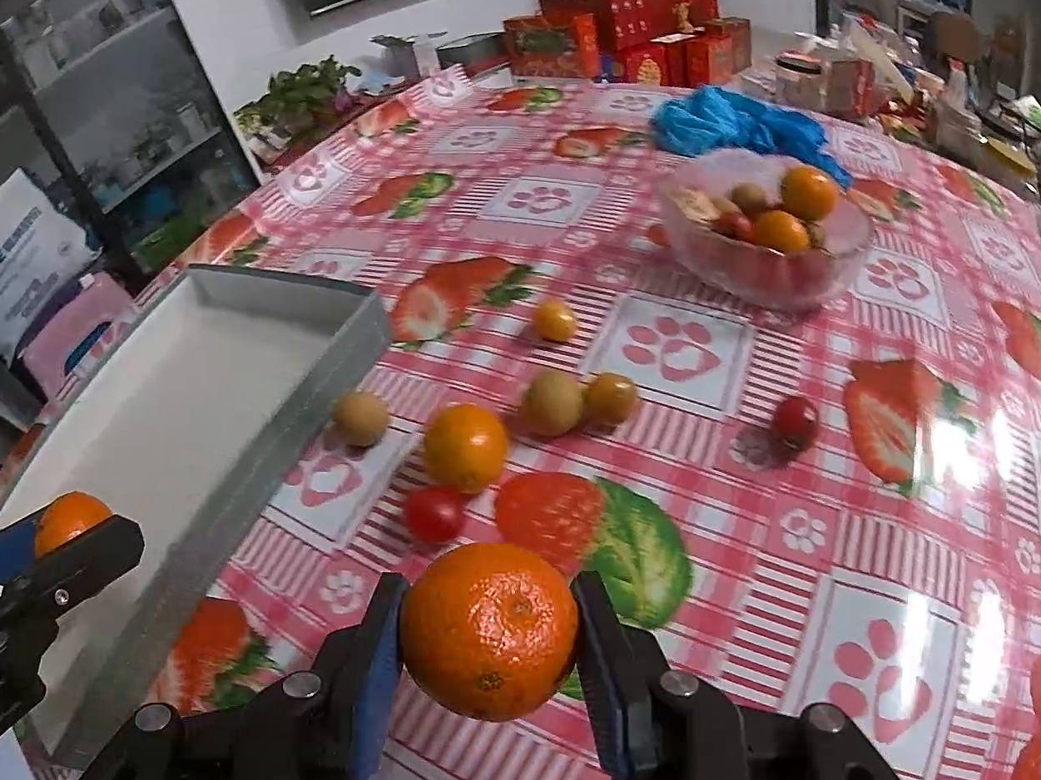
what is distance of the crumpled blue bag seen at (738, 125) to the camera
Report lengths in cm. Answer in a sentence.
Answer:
The crumpled blue bag seen at (738, 125) sits 34.4cm from the camera.
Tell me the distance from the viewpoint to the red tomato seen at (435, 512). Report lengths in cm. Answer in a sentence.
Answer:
Measured from the camera, the red tomato seen at (435, 512) is 18.9cm away.
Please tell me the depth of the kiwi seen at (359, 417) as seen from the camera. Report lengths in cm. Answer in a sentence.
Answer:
The kiwi seen at (359, 417) sits 22.5cm from the camera.
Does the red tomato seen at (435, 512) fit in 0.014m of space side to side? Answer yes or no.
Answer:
No.
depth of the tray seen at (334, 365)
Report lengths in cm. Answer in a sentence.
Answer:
From the viewpoint of this photo, the tray seen at (334, 365) is 24.1cm away.
